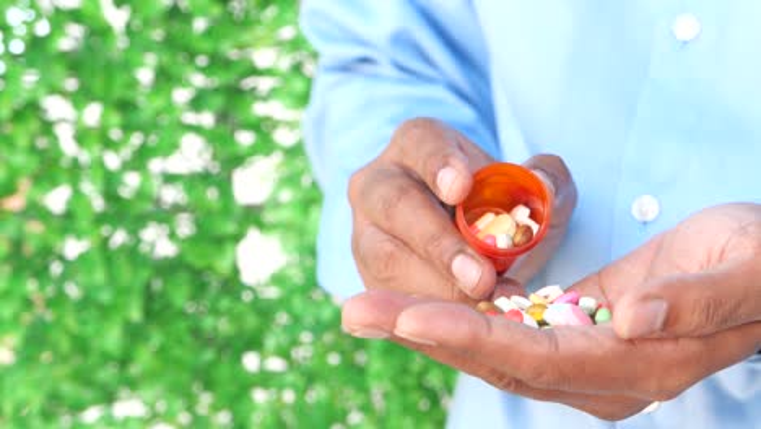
The orange pill bottle located at x=503, y=200 is at a depth of 0.796 m.
Straight-line distance, pixel x=672, y=122 to the pill located at x=566, y=316: 0.093 m.
The distance between the camera and pixel x=503, y=59 comes out to 0.812 m.
The distance of the orange pill bottle located at x=503, y=200 from the pill bottle rim located at x=514, y=174 is about 0.040 m.
Of the two, pixel x=513, y=342 and pixel x=582, y=111, the farther is pixel x=582, y=111.
